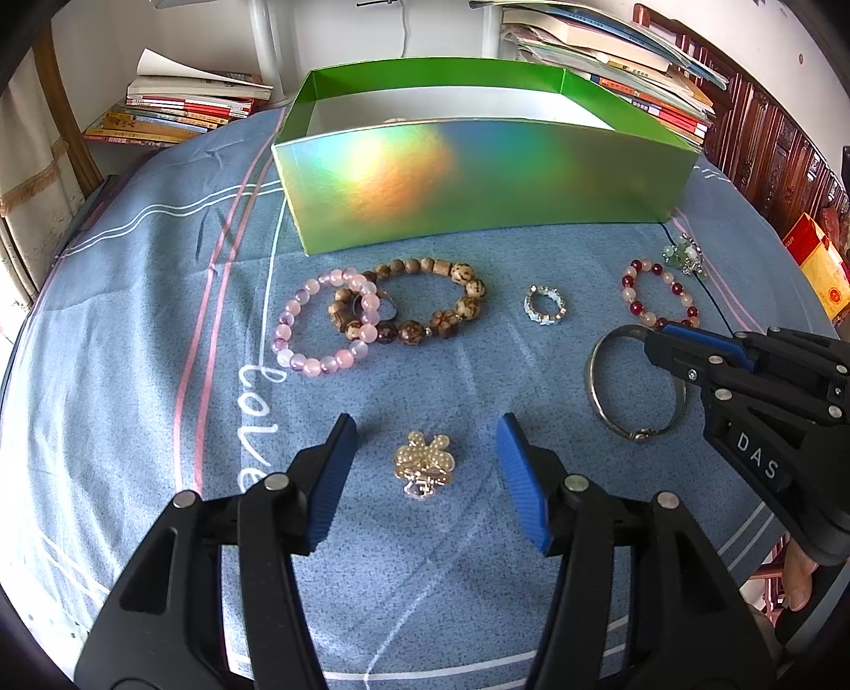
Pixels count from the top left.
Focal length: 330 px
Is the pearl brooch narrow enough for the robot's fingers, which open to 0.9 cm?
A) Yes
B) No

B) No

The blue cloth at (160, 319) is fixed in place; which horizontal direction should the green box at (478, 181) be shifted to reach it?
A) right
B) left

B) left

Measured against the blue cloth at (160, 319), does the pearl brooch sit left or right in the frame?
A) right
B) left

A) right

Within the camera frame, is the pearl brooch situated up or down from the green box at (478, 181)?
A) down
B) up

A) down

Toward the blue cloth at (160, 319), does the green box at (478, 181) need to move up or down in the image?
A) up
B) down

B) down

